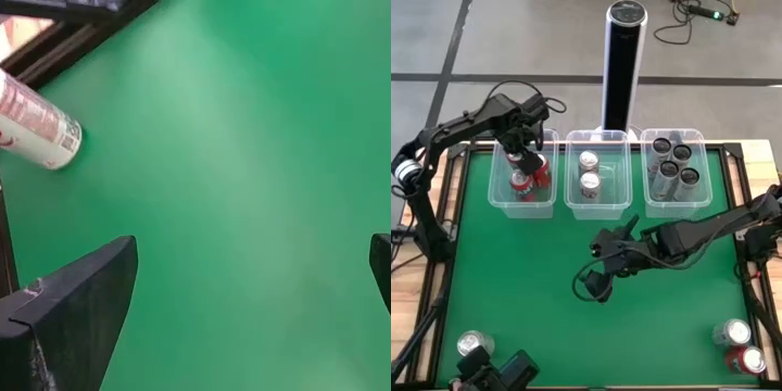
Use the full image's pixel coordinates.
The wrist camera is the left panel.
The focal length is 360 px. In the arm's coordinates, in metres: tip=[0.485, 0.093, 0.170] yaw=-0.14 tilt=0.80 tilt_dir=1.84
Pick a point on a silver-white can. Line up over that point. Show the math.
Silver-white can: at (9, 103)
Going straight down, the gripper lands at: (334, 298)
Gap right in the picture: about -0.258 m
Gap up in the picture: about 0.168 m
Picture right, in the arm's axes = (cos(yaw), sin(yaw)) = (cos(-0.14), sin(-0.14)) = (0.990, -0.140)
Picture up, in the arm's axes = (-sin(yaw), cos(yaw)) = (0.140, 0.990)
Move = gap right * picture right + gap up * picture up = -0.258 * (0.990, -0.140) + 0.168 * (0.140, 0.990) = (-0.232, 0.202) m
Target = tip + move = (0.485, 0.093) + (-0.232, 0.202) = (0.253, 0.295) m
Distance to move = sqrt((-0.232)^2 + 0.202^2) = 0.308 m
Lined up to begin with (within 0.02 m)? 0.308 >= 0.02, so no
